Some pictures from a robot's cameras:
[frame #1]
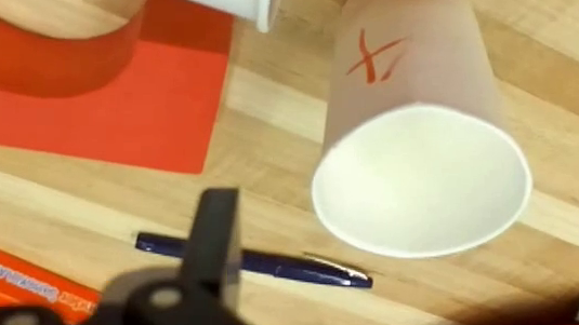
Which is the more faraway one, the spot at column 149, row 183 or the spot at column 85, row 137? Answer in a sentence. The spot at column 149, row 183 lies farther out.
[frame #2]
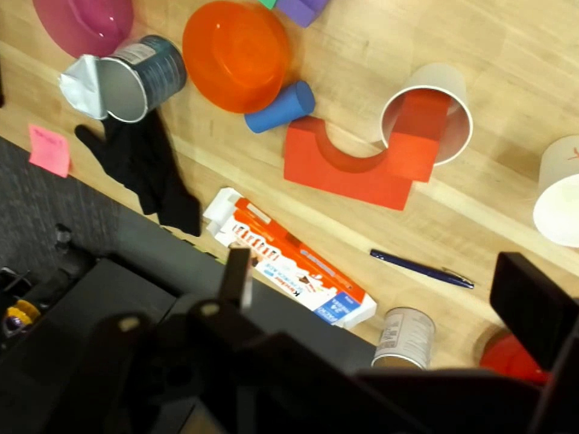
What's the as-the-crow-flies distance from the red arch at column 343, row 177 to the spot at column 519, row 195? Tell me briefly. 0.195 meters or so.
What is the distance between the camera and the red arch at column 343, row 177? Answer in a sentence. It's about 0.515 meters away.
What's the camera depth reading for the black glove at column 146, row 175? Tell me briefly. 0.614 meters from the camera.
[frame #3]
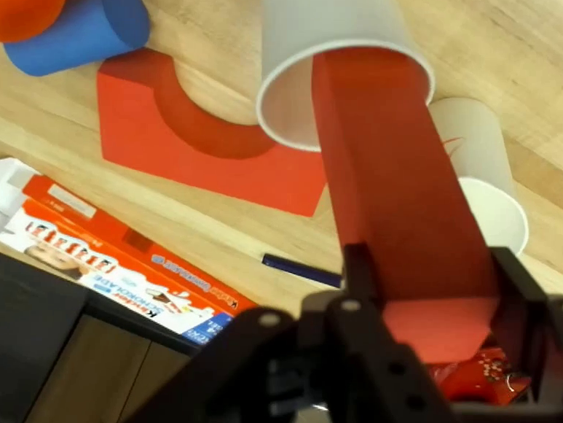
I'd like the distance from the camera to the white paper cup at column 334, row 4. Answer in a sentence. It's about 0.222 meters away.
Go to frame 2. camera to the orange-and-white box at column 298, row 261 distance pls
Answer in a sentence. The camera is 0.649 meters from the orange-and-white box at column 298, row 261.
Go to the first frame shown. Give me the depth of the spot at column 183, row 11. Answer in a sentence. The depth is 0.310 meters.
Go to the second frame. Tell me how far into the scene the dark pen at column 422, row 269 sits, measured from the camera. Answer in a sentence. It's roughly 0.596 meters from the lens.
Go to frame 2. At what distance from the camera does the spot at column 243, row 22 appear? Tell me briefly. Looks like 0.484 meters.
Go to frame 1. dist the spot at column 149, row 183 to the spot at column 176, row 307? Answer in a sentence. It comes to 0.312 meters.
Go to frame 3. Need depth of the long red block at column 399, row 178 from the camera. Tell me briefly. Estimated at 0.173 meters.
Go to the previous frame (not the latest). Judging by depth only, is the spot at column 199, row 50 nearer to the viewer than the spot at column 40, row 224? Yes
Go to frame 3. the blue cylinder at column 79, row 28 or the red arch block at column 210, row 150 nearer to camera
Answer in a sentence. The closer one is the blue cylinder.
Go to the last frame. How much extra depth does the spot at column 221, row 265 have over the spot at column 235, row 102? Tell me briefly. Something like 0.147 meters.
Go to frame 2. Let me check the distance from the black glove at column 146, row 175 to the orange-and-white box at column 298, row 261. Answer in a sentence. I get 0.246 meters.
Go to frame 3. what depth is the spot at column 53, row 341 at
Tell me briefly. Estimated at 2.574 meters.
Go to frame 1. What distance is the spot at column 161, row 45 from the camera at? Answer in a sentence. The camera is 0.297 meters from the spot at column 161, row 45.
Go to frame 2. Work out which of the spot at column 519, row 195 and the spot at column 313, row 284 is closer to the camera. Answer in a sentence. The spot at column 519, row 195 is the nearer one.
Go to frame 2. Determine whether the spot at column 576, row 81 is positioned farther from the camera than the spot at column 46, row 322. No
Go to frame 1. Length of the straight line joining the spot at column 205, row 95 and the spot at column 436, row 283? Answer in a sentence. I get 0.231 meters.
